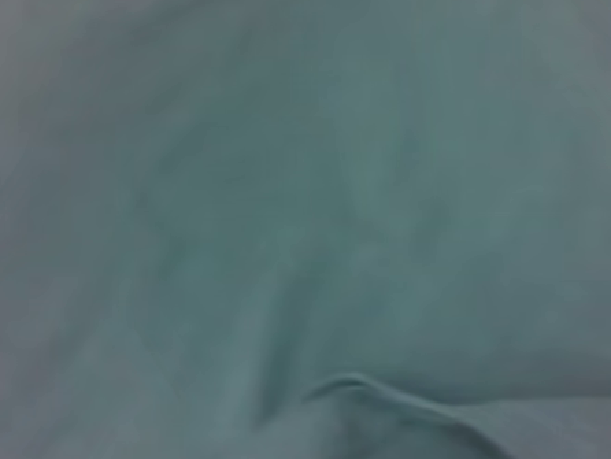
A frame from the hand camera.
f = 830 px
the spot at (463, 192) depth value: 0.273 m
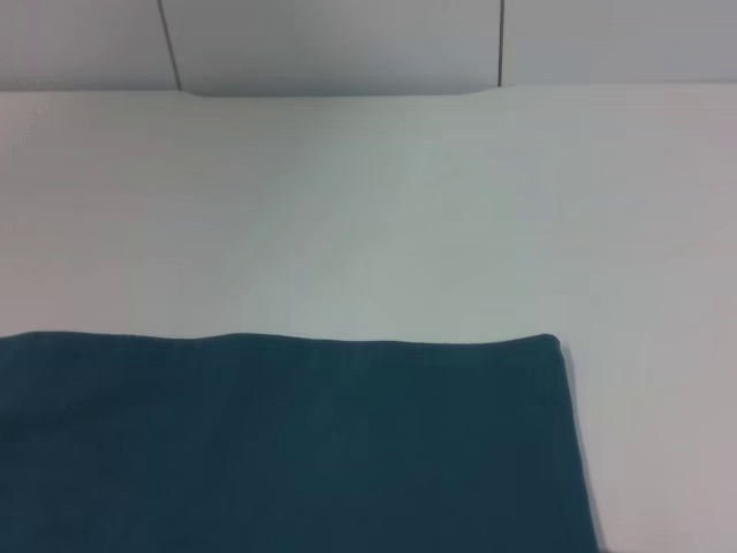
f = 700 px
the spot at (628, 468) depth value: 0.345 m
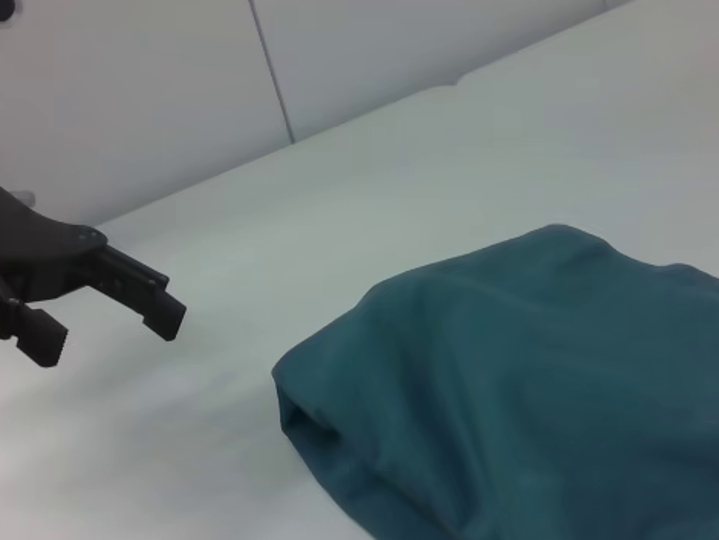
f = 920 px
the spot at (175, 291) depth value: 0.681 m
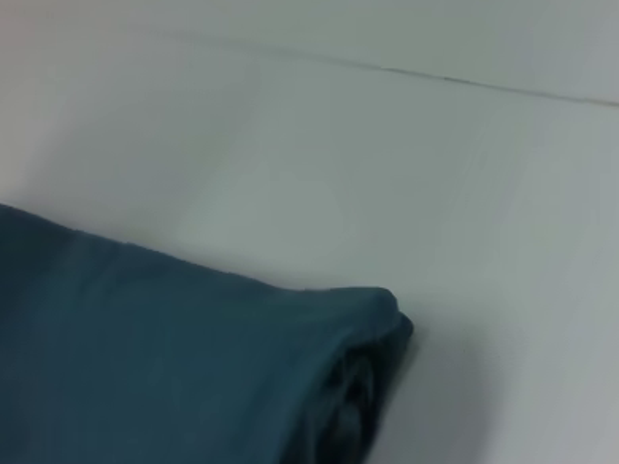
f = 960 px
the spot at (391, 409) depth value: 0.359 m
